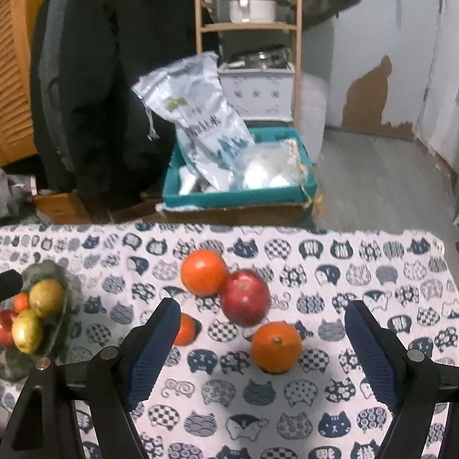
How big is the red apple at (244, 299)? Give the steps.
True size ≈ 7.0 cm
Edge pixels: (234, 323), (257, 273)
Size in pixels = √((257 - 234)² + (323 - 273)²) = 55 px
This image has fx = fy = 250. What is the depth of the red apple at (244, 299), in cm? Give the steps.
Depth = focal length · true size / size in pixels = 250 · 7.0 / 55 = 31.8 cm
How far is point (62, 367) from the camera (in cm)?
6.1
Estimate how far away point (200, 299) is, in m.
0.358
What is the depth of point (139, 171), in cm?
68.3
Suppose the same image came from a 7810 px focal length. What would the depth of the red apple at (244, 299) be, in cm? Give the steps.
Depth = focal length · true size / size in pixels = 7810 · 7.0 / 55 = 994.0 cm
